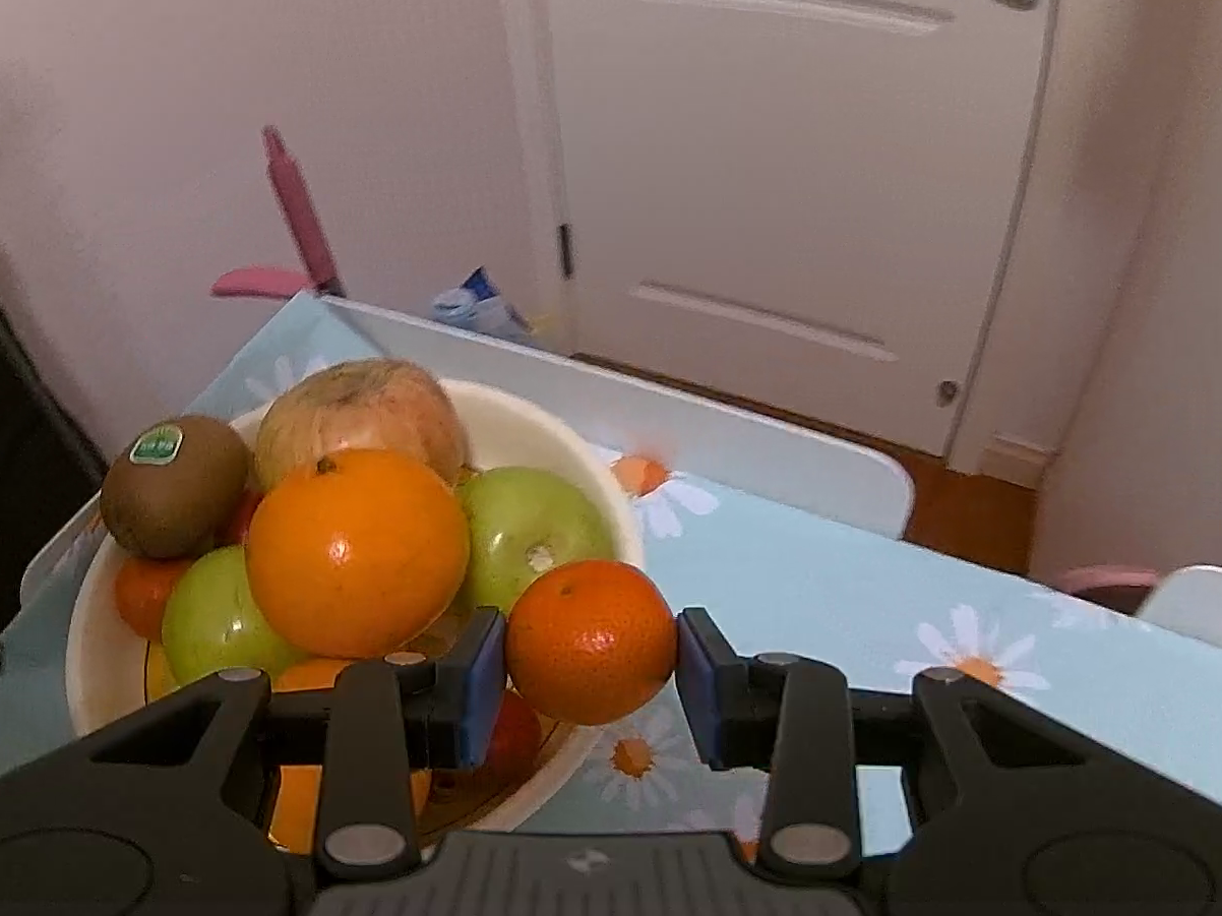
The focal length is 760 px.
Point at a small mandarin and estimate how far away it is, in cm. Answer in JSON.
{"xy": [591, 642], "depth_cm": 12.7}
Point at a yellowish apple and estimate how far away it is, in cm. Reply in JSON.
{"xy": [362, 421], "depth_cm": 23.4}
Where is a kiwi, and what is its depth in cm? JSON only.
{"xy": [172, 487], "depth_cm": 22.7}
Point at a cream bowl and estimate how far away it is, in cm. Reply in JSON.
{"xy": [544, 429], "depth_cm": 27.2}
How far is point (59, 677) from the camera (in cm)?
23.6
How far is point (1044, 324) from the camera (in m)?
1.01
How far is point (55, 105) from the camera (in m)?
0.53
